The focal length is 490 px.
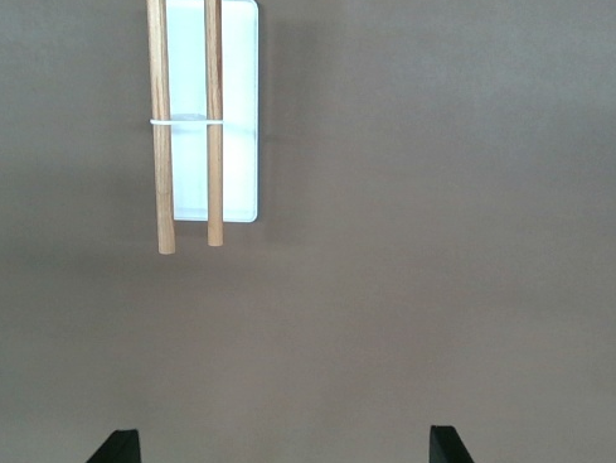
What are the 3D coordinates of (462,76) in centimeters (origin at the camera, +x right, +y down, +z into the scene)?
(17.2, -17.2, 54.3)

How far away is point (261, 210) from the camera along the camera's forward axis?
0.579 m

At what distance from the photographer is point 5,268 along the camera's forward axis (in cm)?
59.5

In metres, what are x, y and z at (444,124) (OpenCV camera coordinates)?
(0.155, -0.121, 0.556)

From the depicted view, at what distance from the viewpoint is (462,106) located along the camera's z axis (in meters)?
0.551

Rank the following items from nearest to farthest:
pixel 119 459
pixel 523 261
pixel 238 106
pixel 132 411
pixel 119 459
pixel 238 106
pixel 523 261
pixel 132 411

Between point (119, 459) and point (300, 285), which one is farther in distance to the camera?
point (300, 285)

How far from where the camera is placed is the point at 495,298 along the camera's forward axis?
24.04 inches

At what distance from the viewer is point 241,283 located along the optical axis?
602mm

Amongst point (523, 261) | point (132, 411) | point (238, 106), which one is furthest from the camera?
point (132, 411)

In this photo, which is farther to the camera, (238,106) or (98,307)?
(98,307)

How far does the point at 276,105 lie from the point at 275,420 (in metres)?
0.410

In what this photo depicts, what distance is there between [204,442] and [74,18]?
21.29 inches

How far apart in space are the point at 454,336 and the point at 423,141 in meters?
0.252

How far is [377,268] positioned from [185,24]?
344 mm

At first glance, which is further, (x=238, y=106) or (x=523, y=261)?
(x=523, y=261)

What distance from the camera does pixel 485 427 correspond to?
65.9cm

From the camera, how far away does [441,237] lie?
0.590m

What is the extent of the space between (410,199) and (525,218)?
0.475 ft

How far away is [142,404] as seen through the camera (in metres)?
0.644

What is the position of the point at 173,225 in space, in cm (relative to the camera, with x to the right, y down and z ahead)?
(-12.5, -0.6, 45.6)

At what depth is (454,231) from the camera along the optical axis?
1.929ft

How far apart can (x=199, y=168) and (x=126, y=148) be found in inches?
3.75
